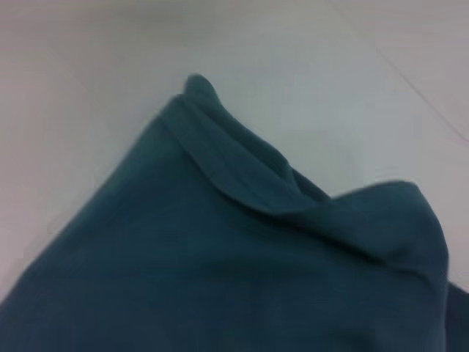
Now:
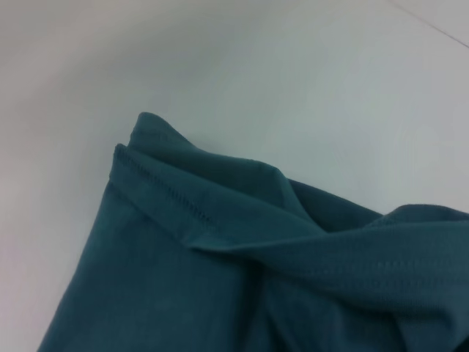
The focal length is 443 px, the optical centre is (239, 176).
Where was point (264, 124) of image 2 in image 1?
[230, 94]
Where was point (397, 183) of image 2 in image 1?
[324, 163]
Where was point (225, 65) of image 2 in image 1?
[206, 39]
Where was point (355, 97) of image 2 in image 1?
[305, 91]
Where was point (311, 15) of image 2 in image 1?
[283, 17]
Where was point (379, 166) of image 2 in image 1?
[313, 148]
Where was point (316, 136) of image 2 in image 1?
[269, 113]
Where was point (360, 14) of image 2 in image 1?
[322, 27]
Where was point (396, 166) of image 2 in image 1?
[326, 150]
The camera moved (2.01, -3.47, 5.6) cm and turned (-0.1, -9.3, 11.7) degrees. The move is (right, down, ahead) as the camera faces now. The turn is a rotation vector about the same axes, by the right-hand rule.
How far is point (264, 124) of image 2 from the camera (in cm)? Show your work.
In image 1: (230, 94)
Lens distortion: small
Corrected for the turn = (230, 94) rotated by (0.1, 9.3, -11.7) degrees = (285, 89)
Disparity in y = 89 - 124 = -35 px
Pixels from centre = 89 - 176 = -87 px
Depth = (focal length * move down - pixels from centre * move ahead) / disparity = (443 * (-3.47) - (-87) * 5.6) / (-35) = (-1537.21 - (-487.2)) / (-35) = -1050.01 / (-35) = 30.0 cm
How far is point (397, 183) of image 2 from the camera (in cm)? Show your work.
In image 1: (324, 163)
Lens distortion: small
Corrected for the turn = (324, 163) rotated by (0.1, 9.3, -11.7) degrees = (396, 136)
Disparity in y = 136 - 183 = -47 px
Pixels from centre = 136 - 176 = -40 px
Depth = (focal length * move down - pixels from centre * move ahead) / disparity = (443 * (-3.47) - (-40) * 5.6) / (-47) = (-1537.21 - (-224)) / (-47) = -1313.21 / (-47) = 27.9 cm
